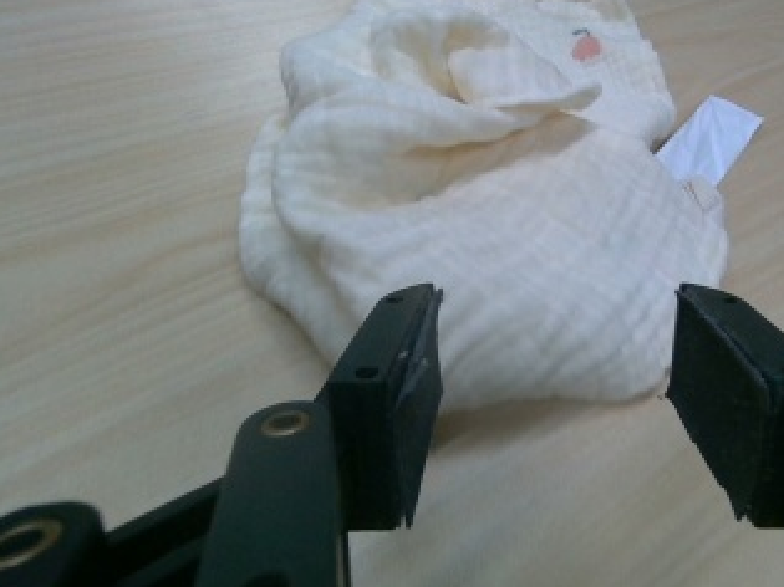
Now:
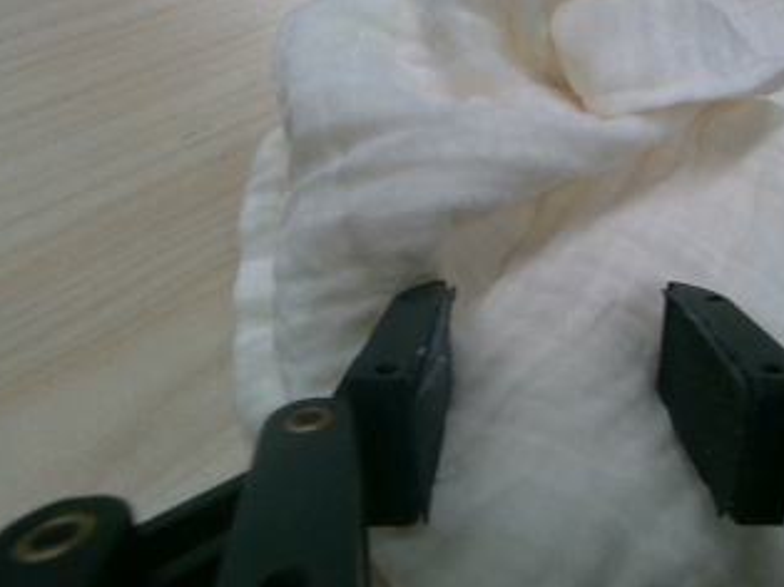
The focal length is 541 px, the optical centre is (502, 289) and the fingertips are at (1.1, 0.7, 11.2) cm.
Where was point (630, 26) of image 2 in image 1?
[494, 64]
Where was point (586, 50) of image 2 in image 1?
[468, 76]
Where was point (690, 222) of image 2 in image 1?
[534, 176]
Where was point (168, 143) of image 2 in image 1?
[174, 115]
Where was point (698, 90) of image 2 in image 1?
[532, 97]
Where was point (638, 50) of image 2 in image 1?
[499, 76]
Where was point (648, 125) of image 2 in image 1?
[506, 116]
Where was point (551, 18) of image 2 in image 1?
[448, 59]
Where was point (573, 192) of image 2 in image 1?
[466, 161]
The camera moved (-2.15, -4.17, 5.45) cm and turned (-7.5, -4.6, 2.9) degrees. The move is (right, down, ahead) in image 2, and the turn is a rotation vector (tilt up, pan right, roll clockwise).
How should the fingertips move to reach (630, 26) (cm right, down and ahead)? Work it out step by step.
Match in image 1: (494, 64)
Lens distortion: small
With the camera's turn undone = (494, 64) rotated by (7.5, 4.6, -2.9) degrees = (524, -25)
Parallax in x = 524 - 630 = -106 px
Pixels from centre = 524 - 502 = 22 px
Depth = (focal length * move right - pixels from centre * move ahead) / parallax = (541 * (-2.15) - 22 * 5.45) / (-106) = (-1163.15 - 119.9) / (-106) = -1283.05 / (-106) = 12.1 cm
Right of the camera = (x - centre x) * depth / focal length = (630 - 502) * 12.1 / 541 = 2.9 cm
Down from the camera = (y - centre y) * depth / focal length = (26 - 289) * 12.1 / 541 = -5.9 cm
Offset = (right, down, depth) - fingertips = (2.9, -5.9, 12.1) - (1.1, 0.7, 11.2) = (1.8, -6.6, 0.9) cm
Would the fingertips close on that exact spot? no
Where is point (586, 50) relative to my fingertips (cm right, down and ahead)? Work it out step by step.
Match in image 1: (468, 76)
Lens distortion: small
With the camera's turn undone = (468, 76) rotated by (7.5, 4.6, -2.9) degrees = (498, -9)
Parallax in x = 498 - 586 = -88 px
Pixels from centre = 498 - 502 = -4 px
Depth = (focal length * move right - pixels from centre * move ahead) / parallax = (541 * (-2.15) - (-4) * 5.45) / (-88) = (-1163.15 - (-21.8)) / (-88) = -1141.35 / (-88) = 13.0 cm
Right of the camera = (x - centre x) * depth / focal length = (586 - 502) * 13.0 / 541 = 2.0 cm
Down from the camera = (y - centre y) * depth / focal length = (50 - 289) * 13.0 / 541 = -5.7 cm
Offset = (right, down, depth) - fingertips = (2.0, -5.7, 13.0) - (1.1, 0.7, 11.2) = (0.9, -6.4, 1.8) cm
Would the fingertips close on that exact spot? no
